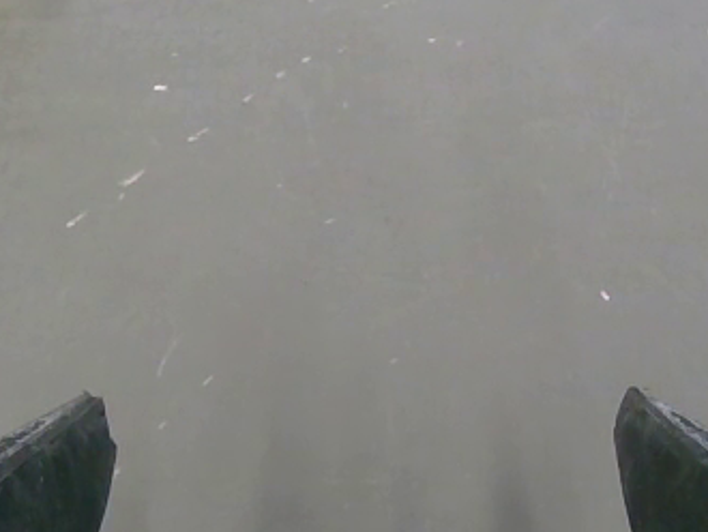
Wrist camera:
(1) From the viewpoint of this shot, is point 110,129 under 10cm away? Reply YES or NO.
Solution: NO.
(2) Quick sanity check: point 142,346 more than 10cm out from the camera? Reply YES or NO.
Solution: YES.
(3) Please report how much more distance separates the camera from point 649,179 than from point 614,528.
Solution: Looks like 6.1cm.
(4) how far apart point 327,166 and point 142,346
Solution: It comes to 8.5cm.
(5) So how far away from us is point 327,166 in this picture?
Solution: Estimated at 28.3cm.
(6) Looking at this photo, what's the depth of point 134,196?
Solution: Roughly 28.2cm.
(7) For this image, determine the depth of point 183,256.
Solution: I'd estimate 26.6cm.
